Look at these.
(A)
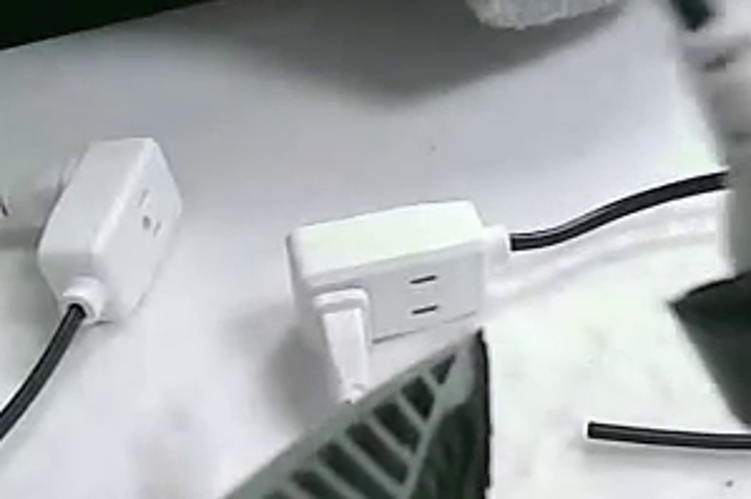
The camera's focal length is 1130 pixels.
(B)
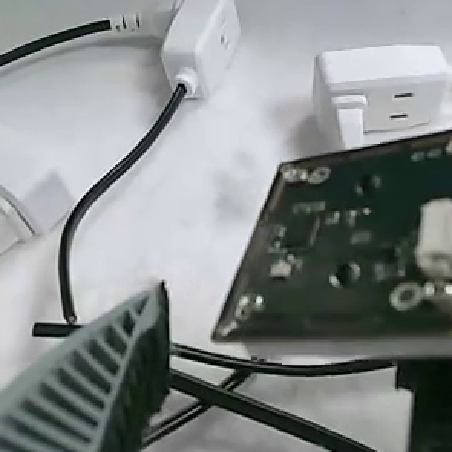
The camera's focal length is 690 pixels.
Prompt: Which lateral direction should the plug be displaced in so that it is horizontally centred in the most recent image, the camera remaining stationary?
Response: left

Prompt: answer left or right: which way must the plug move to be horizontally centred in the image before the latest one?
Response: right

